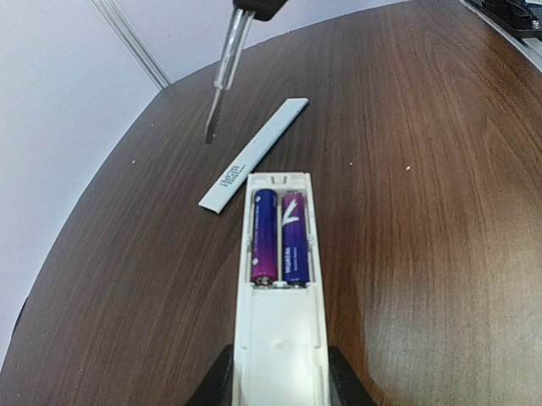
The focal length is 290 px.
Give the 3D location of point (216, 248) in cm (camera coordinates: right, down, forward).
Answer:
(-4.6, 2.7, 20.8)

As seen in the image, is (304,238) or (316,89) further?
(316,89)

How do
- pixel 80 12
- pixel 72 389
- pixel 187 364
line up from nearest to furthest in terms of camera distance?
pixel 187 364 → pixel 72 389 → pixel 80 12

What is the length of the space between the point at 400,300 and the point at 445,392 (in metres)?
0.051

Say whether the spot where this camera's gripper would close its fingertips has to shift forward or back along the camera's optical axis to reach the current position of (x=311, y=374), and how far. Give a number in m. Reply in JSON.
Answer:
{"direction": "back", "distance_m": 0.018}

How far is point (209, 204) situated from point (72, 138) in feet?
1.521

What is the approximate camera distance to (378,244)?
0.502ft

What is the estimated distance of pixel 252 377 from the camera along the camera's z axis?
0.246ft

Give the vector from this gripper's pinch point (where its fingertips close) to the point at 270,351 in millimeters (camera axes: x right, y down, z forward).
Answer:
(-3, -10, -13)

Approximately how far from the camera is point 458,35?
0.827 feet

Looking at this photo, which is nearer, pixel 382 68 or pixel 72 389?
pixel 72 389

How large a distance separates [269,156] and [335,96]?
0.094m

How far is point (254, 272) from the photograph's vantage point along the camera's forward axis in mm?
99

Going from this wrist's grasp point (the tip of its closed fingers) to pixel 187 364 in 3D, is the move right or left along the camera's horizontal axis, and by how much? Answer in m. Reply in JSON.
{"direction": "left", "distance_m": 0.058}

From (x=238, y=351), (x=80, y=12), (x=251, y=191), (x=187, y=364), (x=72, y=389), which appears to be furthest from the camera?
(x=80, y=12)

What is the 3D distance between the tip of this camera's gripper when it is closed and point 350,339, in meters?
0.050

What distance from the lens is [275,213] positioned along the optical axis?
11.8 centimetres

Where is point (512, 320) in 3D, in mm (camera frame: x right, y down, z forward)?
(108, 50, 94)

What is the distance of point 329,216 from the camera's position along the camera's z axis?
0.593 ft

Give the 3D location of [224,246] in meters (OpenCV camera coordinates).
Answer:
(-0.039, 0.026, 0.205)

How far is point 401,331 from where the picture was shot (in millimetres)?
119

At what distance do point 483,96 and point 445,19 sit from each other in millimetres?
211

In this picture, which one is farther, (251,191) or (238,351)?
(251,191)

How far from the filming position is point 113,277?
24.7cm

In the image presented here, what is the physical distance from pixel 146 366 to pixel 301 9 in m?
0.637

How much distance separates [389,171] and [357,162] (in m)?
0.026

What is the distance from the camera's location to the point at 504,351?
0.089 metres
